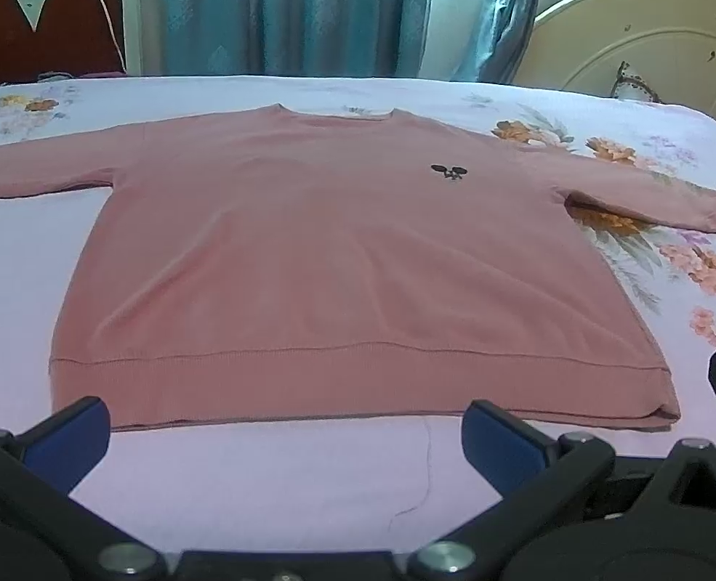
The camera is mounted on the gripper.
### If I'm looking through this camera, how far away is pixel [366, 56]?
1699 mm

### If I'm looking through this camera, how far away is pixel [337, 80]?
958 mm

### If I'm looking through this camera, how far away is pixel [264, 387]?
350 mm

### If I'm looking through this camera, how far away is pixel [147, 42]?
1660 mm

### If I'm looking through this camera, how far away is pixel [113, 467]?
285 mm

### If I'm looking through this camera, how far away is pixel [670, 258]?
561 mm

